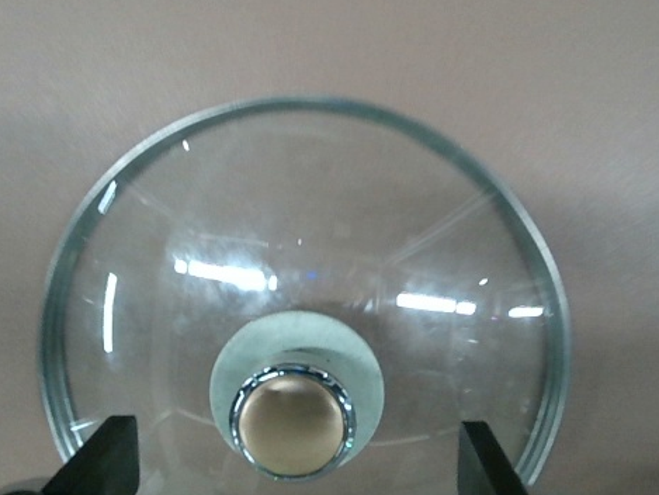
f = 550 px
> camera to the spot at [163, 366] distance pls
(A) 25 centimetres (B) 46 centimetres
A
> Report the depth value at the spot at [7, 279].
(A) 79 centimetres (B) 25 centimetres (C) 14 centimetres (D) 45 centimetres
B
> Distance of the spot at [592, 86] from the lens?
(A) 24 centimetres (B) 11 centimetres
A
> What's the depth to the spot at [18, 66]?
(A) 12 centimetres (B) 49 centimetres (C) 24 centimetres
C
> I need the actual distance from the spot at [18, 66] to the spot at [253, 97], not the on-screen one.
(A) 35 centimetres (B) 19 centimetres (C) 10 centimetres (D) 6 centimetres
C
> Measure the straight-line distance from the spot at [326, 123] to the spot at [163, 366].
(A) 28 centimetres (B) 13 centimetres
B
